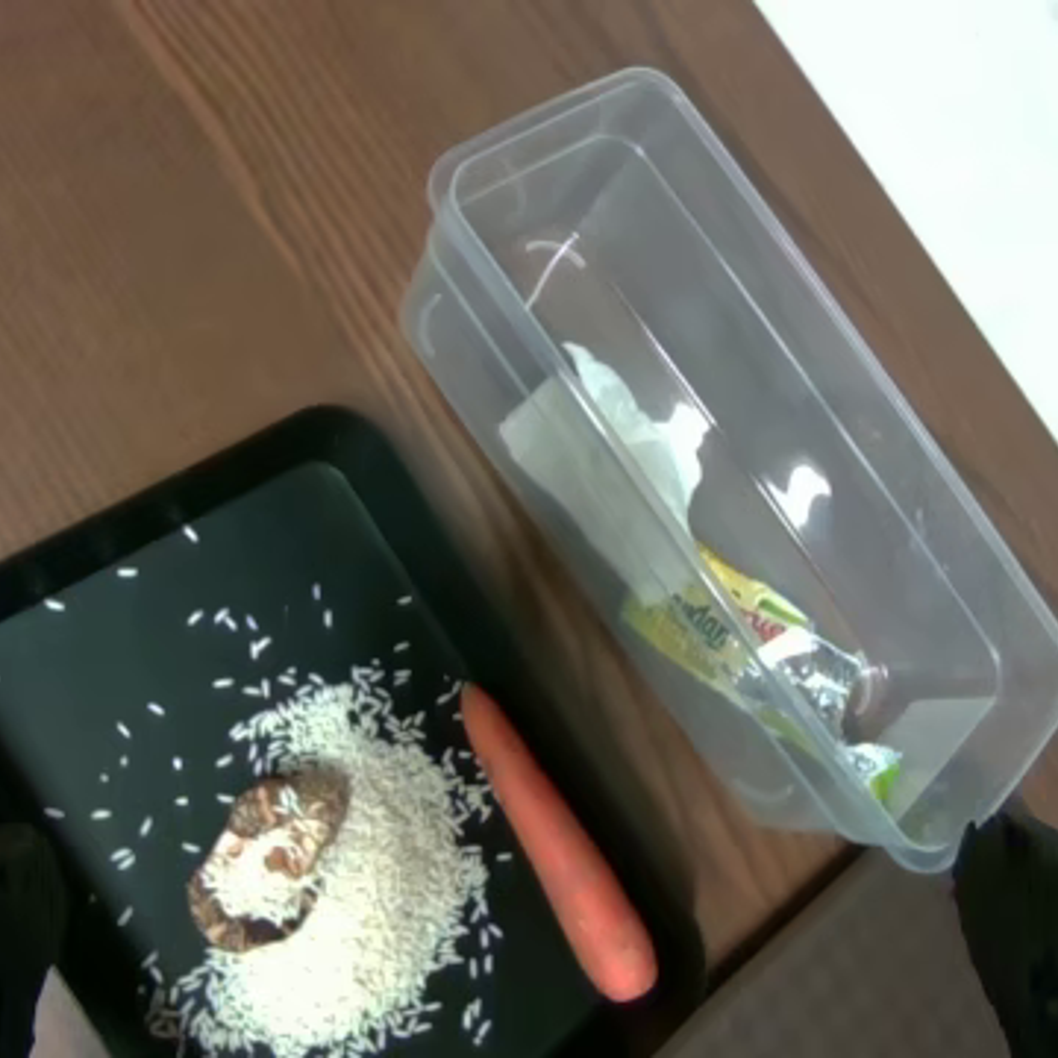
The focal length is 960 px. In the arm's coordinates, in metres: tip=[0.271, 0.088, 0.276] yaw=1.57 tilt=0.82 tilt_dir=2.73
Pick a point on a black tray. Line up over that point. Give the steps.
Black tray: at (19, 677)
Spot straight below the gripper: (200, 820)
Offset right in the image ~ -0.066 m
Offset up in the image ~ 0.048 m
Image right, in the arm's axes = (cos(yaw), sin(yaw)) = (cos(1.57), sin(1.57)) = (0.001, 1.000)
Image up, in the arm's axes = (-sin(yaw), cos(yaw)) = (-1.000, 0.001)
Move = offset right * image right + offset up * image up = -0.066 * (0.001, 1.000) + 0.048 * (-1.000, 0.001) = (-0.048, -0.066) m
Target = tip + move = (0.271, 0.088) + (-0.048, -0.066) = (0.223, 0.022) m
Length of the move = sqrt((-0.048)**2 + (-0.066)**2) = 0.082 m
Already lined up (within 0.02 m)? 0.082 >= 0.02, so no
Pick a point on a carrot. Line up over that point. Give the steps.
Carrot: at (606, 936)
Spot straight below the gripper: (200, 820)
Offset right in the image ~ 0.151 m
Offset up in the image ~ -0.043 m
Image right, in the arm's axes = (cos(yaw), sin(yaw)) = (cos(1.57), sin(1.57)) = (0.001, 1.000)
Image up, in the arm's axes = (-sin(yaw), cos(yaw)) = (-1.000, 0.001)
Move = offset right * image right + offset up * image up = 0.151 * (0.001, 1.000) + (-0.043) * (-1.000, 0.001) = (0.043, 0.151) m
Target = tip + move = (0.271, 0.088) + (0.043, 0.151) = (0.314, 0.239) m
Length of the move = sqrt(0.043**2 + 0.151**2) = 0.157 m
Already lined up (within 0.02 m)? 0.157 >= 0.02, so no
